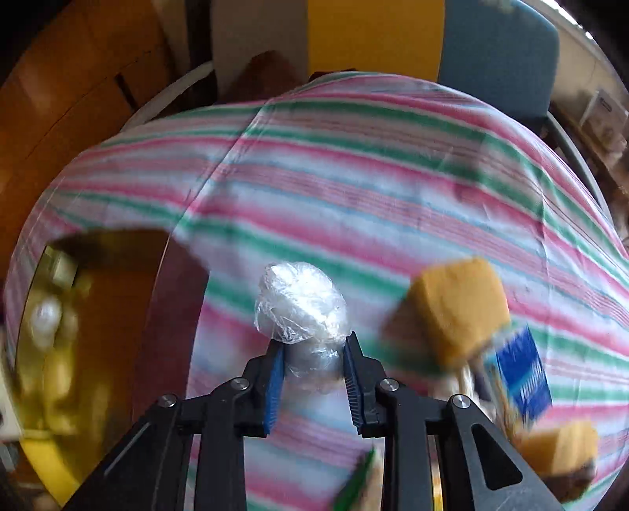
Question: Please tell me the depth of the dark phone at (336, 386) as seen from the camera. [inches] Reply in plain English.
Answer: I don't see any dark phone in this image.

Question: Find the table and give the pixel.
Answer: (354, 176)

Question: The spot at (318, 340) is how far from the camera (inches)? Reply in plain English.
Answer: Close to 4.1 in.

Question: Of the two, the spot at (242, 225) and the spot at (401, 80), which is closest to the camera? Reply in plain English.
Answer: It looks like the spot at (242, 225) is nearer.

